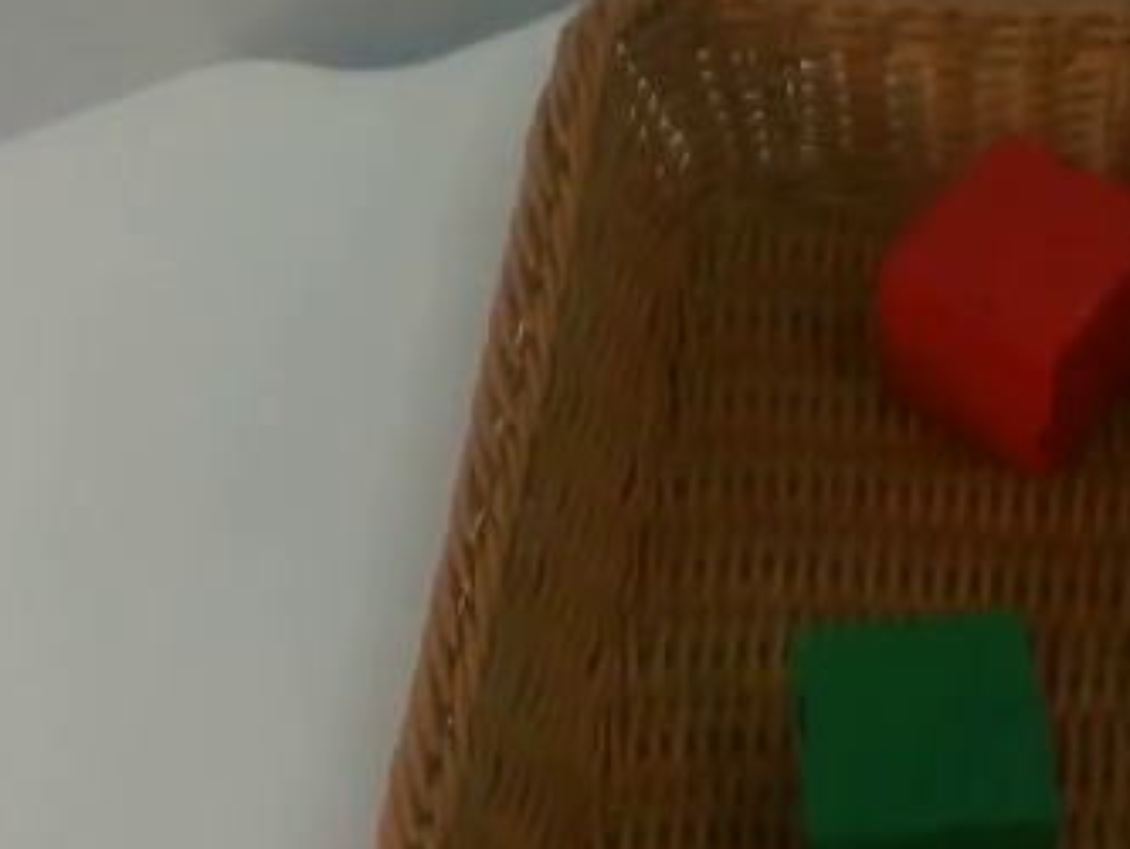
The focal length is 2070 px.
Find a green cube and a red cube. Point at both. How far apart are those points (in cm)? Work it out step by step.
Green cube: at (921, 711), depth ≈ 40.6 cm
Red cube: at (1026, 293), depth ≈ 46.0 cm
Offset in the image plane ≈ 9.5 cm
Depth offset = 46.0 - 40.6 = 5.4 cm
Distance = sqrt(offset in the image plane^2 + depth offset^2) = sqrt(9.5^2 + 5.4^2) = 10.9 cm
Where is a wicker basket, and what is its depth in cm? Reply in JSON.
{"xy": [693, 480], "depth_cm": 50.0}
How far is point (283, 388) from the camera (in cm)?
53.4
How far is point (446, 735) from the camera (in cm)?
40.8
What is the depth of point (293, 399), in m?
0.532
